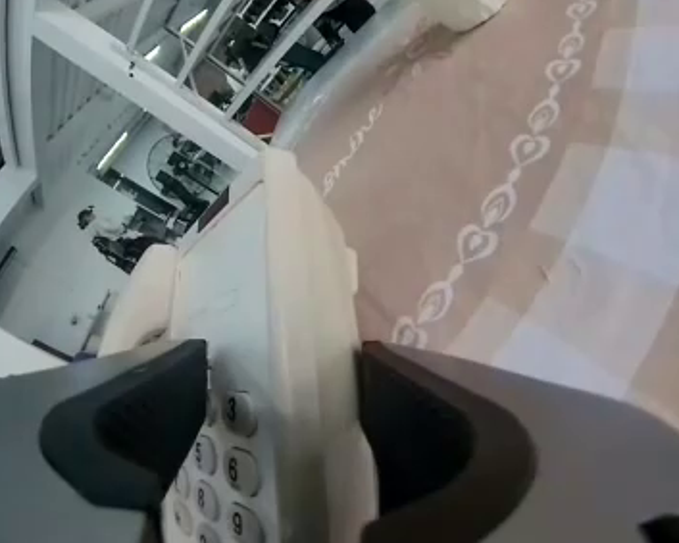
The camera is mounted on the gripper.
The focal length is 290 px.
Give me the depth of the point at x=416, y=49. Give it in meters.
Around 0.23 metres.
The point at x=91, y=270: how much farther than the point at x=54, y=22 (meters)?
Around 2.63 metres.
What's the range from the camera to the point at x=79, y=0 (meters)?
Around 1.23 metres.
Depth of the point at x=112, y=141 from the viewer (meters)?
Around 3.55 metres.
